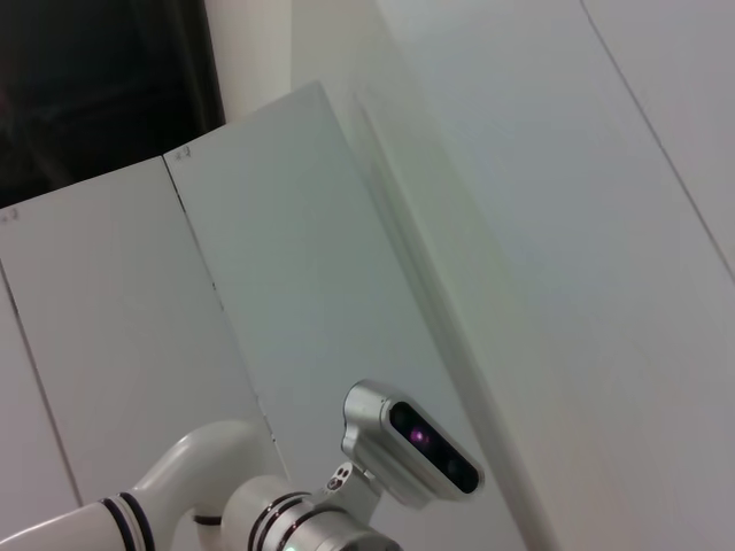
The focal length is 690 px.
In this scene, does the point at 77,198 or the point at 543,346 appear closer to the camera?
the point at 543,346

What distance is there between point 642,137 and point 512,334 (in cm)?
45.8

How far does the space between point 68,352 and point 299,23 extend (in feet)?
2.67

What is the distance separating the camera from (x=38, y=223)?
1430mm

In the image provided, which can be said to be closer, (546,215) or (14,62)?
(546,215)

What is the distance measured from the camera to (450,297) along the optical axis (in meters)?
1.17

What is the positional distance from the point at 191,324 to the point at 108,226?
269 mm

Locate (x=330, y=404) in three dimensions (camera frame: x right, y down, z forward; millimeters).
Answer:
(-85, 238, 1312)

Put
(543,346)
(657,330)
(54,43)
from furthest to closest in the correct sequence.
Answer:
(54,43) → (543,346) → (657,330)

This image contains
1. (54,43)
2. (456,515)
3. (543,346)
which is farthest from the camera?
(54,43)

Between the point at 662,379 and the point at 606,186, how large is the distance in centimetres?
19.1

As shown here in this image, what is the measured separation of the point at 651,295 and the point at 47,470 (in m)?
1.18

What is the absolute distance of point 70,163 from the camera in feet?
14.23

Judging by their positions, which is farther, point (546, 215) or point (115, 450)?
point (115, 450)

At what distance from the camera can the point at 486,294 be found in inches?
39.63

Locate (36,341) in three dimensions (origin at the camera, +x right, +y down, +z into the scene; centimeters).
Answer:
(-66.8, 12.4, 138.4)

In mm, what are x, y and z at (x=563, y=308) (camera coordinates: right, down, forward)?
(214, 34, 793)

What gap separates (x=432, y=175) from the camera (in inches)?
40.80

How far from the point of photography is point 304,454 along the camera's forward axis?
1310 millimetres

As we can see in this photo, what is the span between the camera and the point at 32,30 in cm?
345.2

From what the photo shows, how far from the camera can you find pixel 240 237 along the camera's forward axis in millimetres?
1385

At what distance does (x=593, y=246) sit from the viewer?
68.4 cm

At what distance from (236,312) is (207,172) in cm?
29.5
